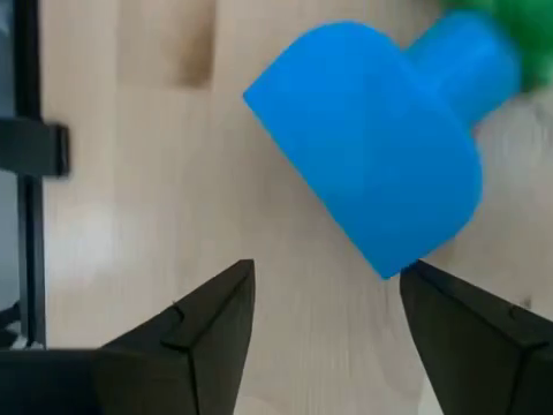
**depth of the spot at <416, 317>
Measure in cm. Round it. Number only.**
9

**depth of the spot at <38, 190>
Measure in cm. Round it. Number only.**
19

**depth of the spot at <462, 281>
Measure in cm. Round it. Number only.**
8

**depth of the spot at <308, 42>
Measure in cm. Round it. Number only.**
9

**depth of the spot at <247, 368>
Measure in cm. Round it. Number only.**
15

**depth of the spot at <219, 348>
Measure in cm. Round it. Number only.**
7

